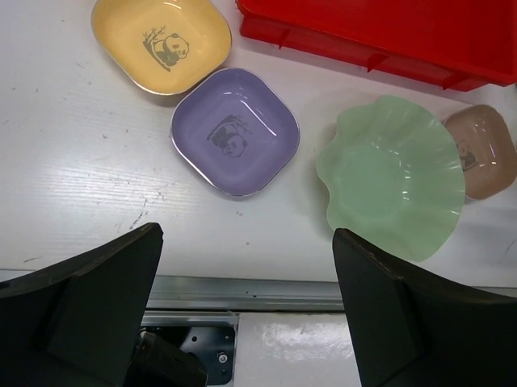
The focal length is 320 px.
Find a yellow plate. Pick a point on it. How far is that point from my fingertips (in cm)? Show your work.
Where the fingertips would meet: pixel (245, 232), depth ≈ 14.9 cm
Yellow plate: pixel (170, 43), depth ≈ 40.9 cm
Forward = object depth − fingertip depth = 40.9 − 14.9 = 26.0 cm
Right of the fingertips ≈ -10.9 cm
Down from the fingertips ≈ -21.5 cm
Total distance = √(forward² + right² + down²) = √(26.0² + (-10.9)² + (-21.5)²) = 35.5 cm
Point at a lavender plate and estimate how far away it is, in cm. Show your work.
Location: (234, 129)
Edges: (194, 90), (276, 173)
Span in pixels = √((276 − 194)² + (173 − 90)²) = 117 px
Physical span ≈ 14.5 cm
Depth = focal length × physical span ÷ span in pixels = 320 × 14.5 ÷ 117 = 39.7 cm
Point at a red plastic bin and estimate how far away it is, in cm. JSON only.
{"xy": [456, 44], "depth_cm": 53.7}
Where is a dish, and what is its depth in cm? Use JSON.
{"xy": [390, 171], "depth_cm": 48.4}
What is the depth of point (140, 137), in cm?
39.1
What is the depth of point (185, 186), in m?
0.400
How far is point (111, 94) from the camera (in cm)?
38.6
